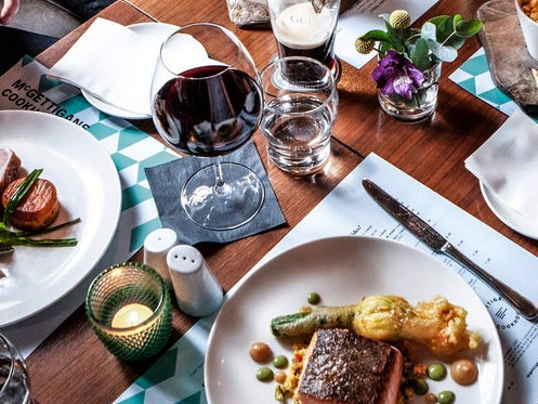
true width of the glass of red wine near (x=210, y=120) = 98mm
